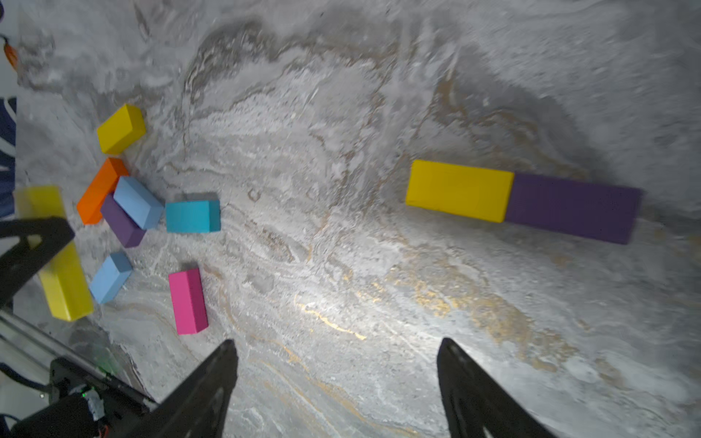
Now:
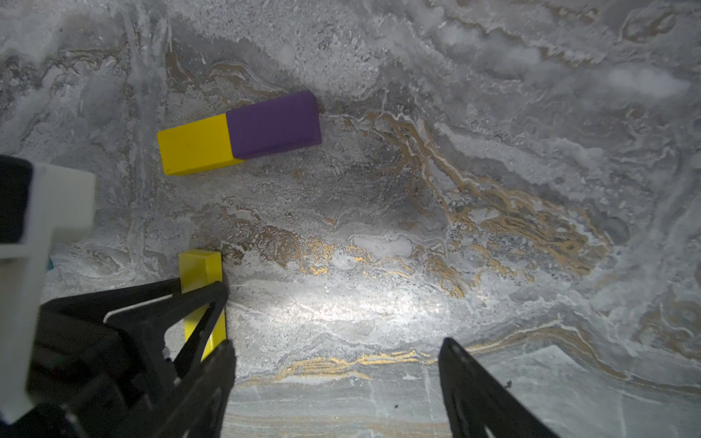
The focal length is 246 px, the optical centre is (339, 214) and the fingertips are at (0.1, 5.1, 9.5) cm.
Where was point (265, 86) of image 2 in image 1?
[558, 155]
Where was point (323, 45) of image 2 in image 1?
[661, 140]
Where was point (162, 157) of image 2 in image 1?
[407, 184]
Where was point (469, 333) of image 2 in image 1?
out of view
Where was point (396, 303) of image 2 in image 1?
out of view
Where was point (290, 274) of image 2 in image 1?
[502, 353]
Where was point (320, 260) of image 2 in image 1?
[549, 356]
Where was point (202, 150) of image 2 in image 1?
[465, 199]
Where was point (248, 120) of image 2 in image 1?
[540, 192]
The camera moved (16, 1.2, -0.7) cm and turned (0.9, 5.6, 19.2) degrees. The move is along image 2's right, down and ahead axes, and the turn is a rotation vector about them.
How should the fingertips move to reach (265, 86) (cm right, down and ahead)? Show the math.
In image 1: (558, 155)
Lens distortion: small
With the camera's turn undone = (558, 155) rotated by (-0.9, -5.6, -19.2) degrees = (490, 103)
Parallax in x = 490 - 265 = 225 px
Pixels from centre = 490 - 339 = 151 px
Depth = (focal length * move right - pixels from centre * move ahead) / parallax = (246 * 16 - 151 * (-0.7)) / 225 = (3936 - (-105.7)) / 225 = 4041.7 / 225 = 18.0 cm
Right of the camera ≈ -5.4 cm
Down from the camera ≈ -8.7 cm
From the fingertips = (right, down, depth) - fingertips = (-5.4, -8.7, 18.0) - (0.1, 5.1, 9.5) = (-5.5, -13.8, 8.5) cm
If I closed now, would that point be between the fingertips? no
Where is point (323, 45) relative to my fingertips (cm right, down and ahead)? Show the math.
In image 1: (661, 140)
Lens distortion: small
With the camera's turn undone = (661, 140) rotated by (-0.9, -5.6, -19.2) degrees = (566, 65)
Parallax in x = 566 - 323 = 243 px
Pixels from centre = 566 - 339 = 227 px
Depth = (focal length * move right - pixels from centre * move ahead) / parallax = (246 * 16 - 227 * (-0.7)) / 243 = (3936 - (-158.9)) / 243 = 4094.9 / 243 = 16.9 cm
Right of the camera ≈ -1.1 cm
Down from the camera ≈ -10.9 cm
From the fingertips = (right, down, depth) - fingertips = (-1.1, -10.9, 16.9) - (0.1, 5.1, 9.5) = (-1.2, -16.0, 7.4) cm
If I closed now, would that point be between the fingertips? no
